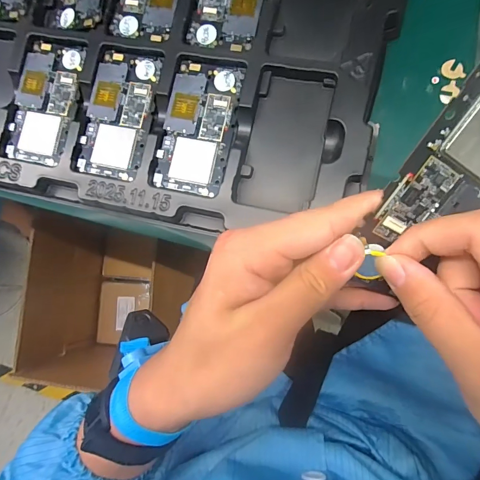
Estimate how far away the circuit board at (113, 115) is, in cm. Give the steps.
Endpoints: (132, 51), (106, 177)
Physical size ≈ 13.0 cm
Apparent size = √((132 − 106)² + (177 − 51)²) = 129 px
Focal length ≈ 340 px
Depth = focal length × physical size ÷ apparent size = 340 × 13.0 ÷ 129 = 34.3 cm
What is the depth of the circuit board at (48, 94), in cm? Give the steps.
Endpoints: (61, 42), (29, 163)
Physical size ≈ 13.0 cm
Apparent size = √((61 − 29)² + (163 − 42)²) = 125 px
Depth = focal length × physical size ÷ apparent size = 340 × 13.0 ÷ 125 = 35.4 cm
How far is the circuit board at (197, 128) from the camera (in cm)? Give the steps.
Endpoints: (216, 61), (182, 193)
Physical size ≈ 13.1 cm
Apparent size = √((216 − 182)² + (193 − 61)²) = 136 px
Depth = focal length × physical size ÷ apparent size = 340 × 13.1 ÷ 136 = 32.8 cm
